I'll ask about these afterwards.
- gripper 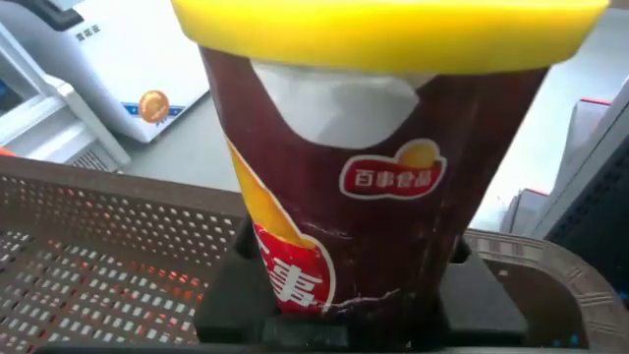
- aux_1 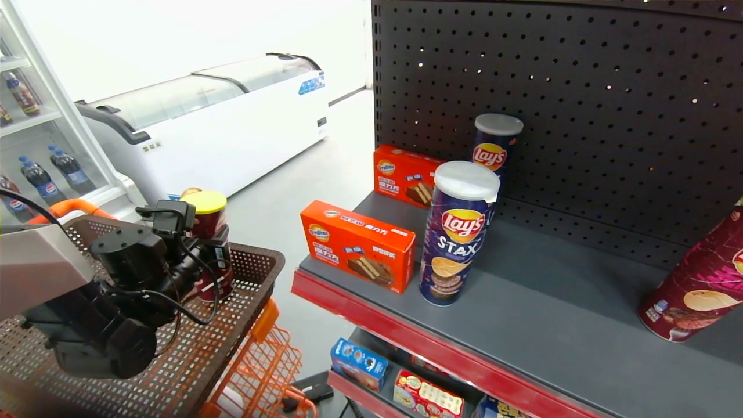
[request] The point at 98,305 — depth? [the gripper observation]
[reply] 10.0 in
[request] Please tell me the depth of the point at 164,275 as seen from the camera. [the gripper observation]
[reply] 10.2 in
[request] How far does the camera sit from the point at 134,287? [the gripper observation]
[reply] 10.2 in
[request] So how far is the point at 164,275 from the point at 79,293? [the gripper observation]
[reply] 2.9 in
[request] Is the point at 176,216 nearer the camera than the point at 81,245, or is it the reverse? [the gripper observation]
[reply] The point at 176,216
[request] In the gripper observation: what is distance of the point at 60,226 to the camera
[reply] 11.4 in
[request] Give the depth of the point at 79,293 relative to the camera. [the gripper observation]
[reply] 10.3 in
